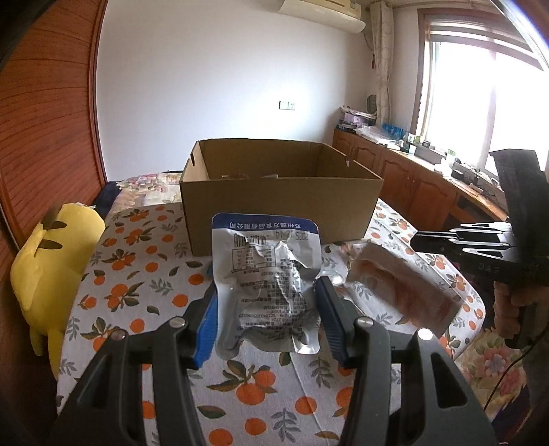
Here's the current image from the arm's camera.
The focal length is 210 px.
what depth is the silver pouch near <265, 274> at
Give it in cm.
10.7 cm.
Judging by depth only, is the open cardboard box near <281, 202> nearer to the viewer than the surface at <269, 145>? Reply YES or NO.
YES.
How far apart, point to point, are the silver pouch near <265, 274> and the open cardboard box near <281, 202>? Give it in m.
0.183 m.
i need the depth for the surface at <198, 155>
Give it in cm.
39.0 cm.
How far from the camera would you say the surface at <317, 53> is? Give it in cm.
156.7 cm.
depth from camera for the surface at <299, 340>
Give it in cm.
9.7 cm.
